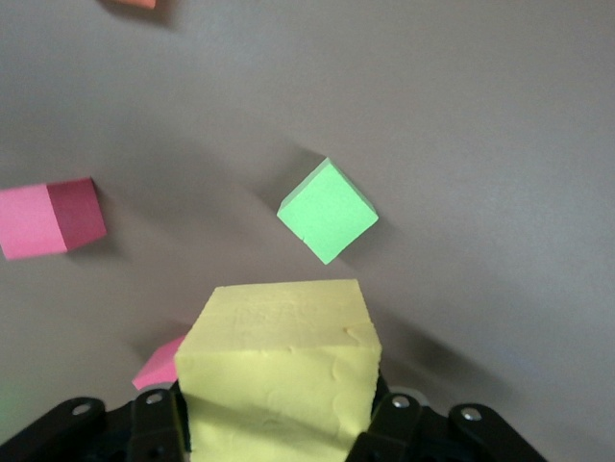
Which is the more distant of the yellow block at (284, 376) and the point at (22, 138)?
The point at (22, 138) is deeper.
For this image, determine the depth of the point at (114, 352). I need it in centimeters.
Approximately 41.6 centimeters.
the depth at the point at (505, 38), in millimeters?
Roughly 312 millimeters.
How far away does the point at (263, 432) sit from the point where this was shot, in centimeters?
I'd say 11.9 centimeters.
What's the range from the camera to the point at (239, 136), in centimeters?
Somewhere near 34.7 centimeters.
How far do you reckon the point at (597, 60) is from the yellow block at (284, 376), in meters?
My estimate is 0.372 meters.
